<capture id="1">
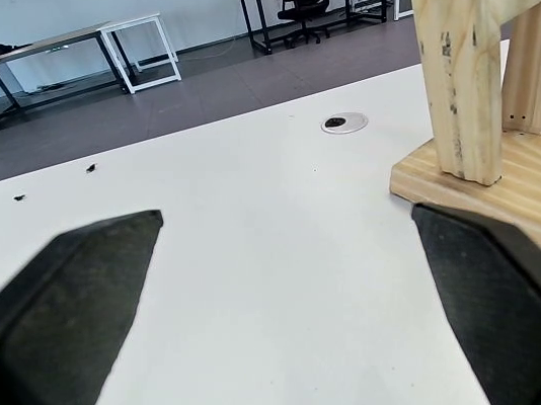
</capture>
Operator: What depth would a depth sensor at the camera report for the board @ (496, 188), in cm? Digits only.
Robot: 22.9
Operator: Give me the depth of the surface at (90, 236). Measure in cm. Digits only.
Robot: 6.6
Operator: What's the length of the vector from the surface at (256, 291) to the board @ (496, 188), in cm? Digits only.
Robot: 19.2
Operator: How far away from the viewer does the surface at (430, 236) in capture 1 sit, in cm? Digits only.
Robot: 8.8
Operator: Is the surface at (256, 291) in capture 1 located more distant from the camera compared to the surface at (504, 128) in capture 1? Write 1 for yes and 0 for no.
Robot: 0
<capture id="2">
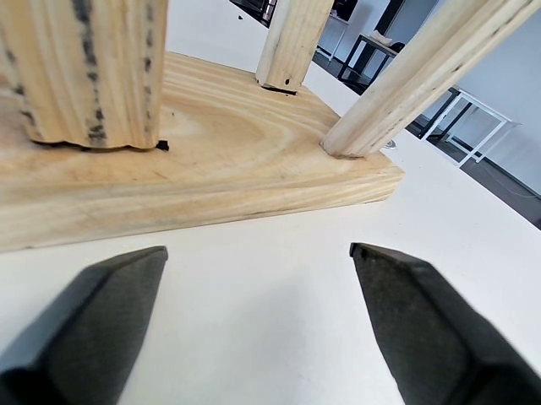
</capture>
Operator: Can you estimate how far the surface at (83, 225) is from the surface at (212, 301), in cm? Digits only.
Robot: 6.0
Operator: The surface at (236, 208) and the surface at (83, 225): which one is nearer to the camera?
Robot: surface at (83, 225)
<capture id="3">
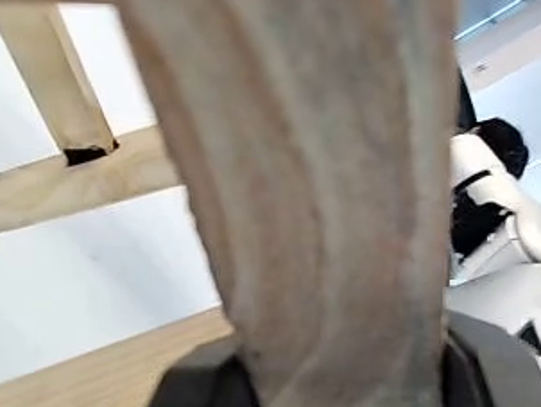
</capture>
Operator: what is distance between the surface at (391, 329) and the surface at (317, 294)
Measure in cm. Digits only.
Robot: 1.1
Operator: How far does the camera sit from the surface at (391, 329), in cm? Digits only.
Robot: 6.9
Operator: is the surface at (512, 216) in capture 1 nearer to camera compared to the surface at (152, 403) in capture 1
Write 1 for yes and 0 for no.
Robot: 0
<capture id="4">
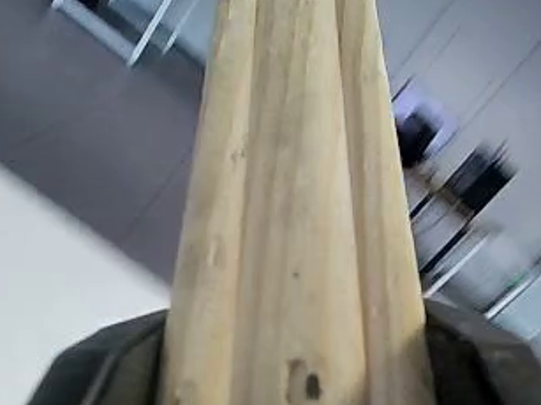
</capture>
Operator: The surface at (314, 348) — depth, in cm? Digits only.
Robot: 7.4
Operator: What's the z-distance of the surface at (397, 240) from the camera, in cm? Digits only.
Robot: 8.7
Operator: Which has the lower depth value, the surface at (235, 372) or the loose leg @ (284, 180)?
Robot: surface at (235, 372)
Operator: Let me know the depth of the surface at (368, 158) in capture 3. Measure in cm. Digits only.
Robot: 6.3
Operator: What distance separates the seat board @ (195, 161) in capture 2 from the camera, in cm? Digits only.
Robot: 12.6
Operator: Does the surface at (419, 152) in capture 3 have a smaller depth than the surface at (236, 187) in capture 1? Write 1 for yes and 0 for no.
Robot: 1
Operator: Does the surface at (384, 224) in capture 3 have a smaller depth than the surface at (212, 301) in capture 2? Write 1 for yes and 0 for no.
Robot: 1
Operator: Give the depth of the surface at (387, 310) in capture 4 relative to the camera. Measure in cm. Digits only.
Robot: 7.8
